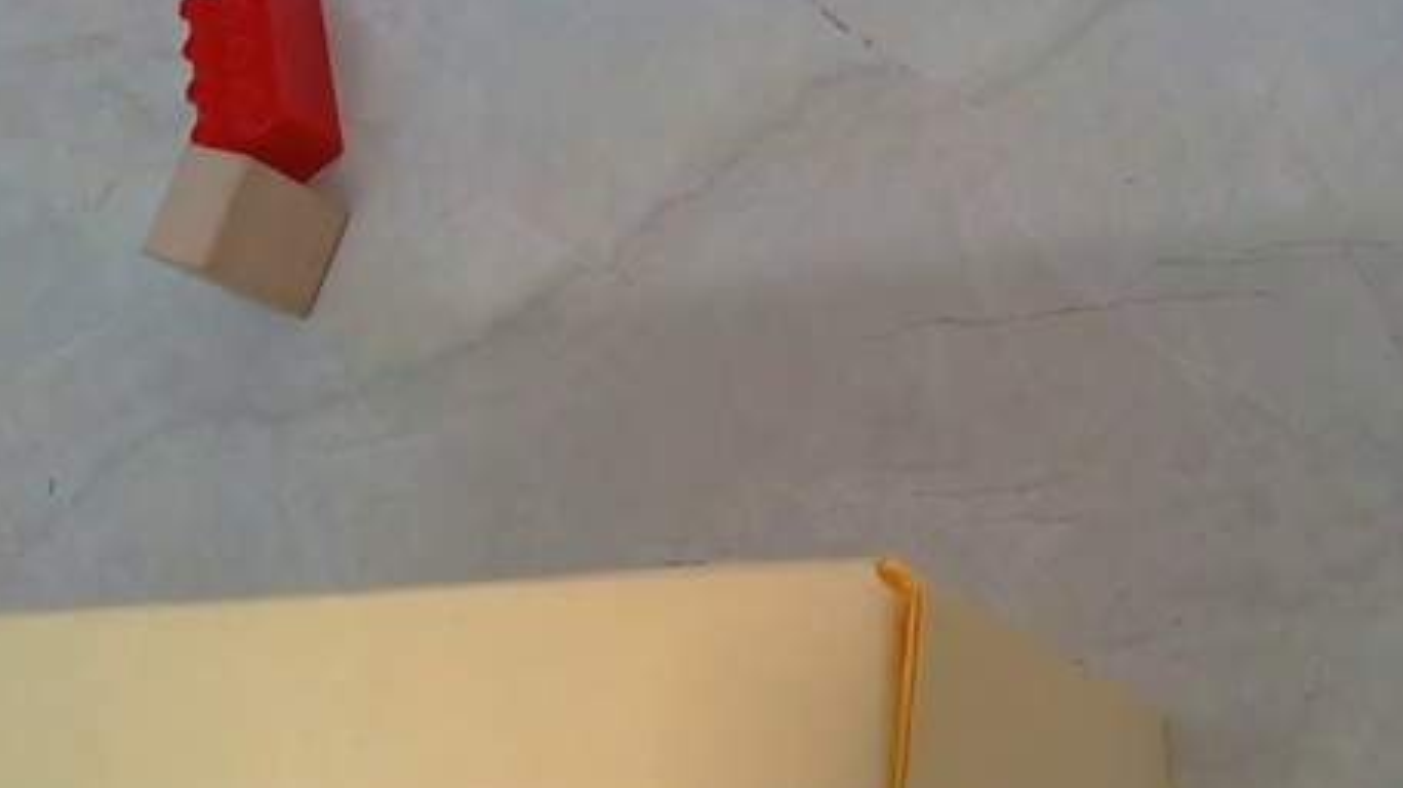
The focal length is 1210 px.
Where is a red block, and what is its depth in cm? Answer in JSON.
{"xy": [263, 84], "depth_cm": 30.9}
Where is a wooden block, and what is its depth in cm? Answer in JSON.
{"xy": [241, 226], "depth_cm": 28.8}
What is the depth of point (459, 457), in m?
0.269
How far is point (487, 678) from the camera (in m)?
0.110
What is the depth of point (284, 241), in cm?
29.7
